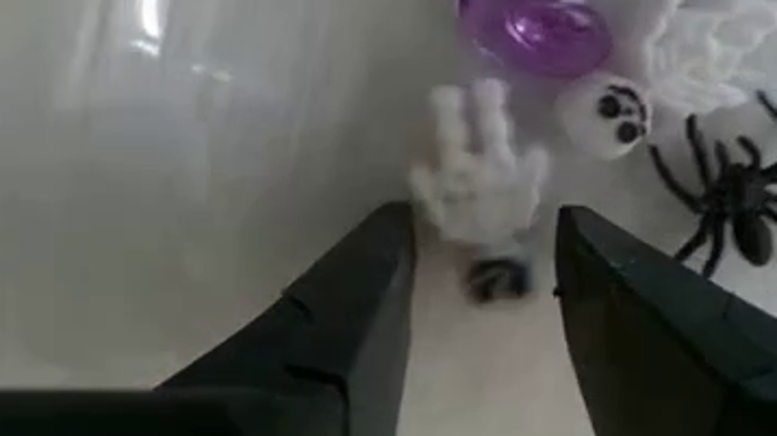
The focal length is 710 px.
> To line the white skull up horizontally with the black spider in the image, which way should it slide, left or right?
Right.
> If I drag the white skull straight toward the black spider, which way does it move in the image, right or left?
Right.
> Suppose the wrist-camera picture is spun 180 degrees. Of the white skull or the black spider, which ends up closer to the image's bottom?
The white skull.
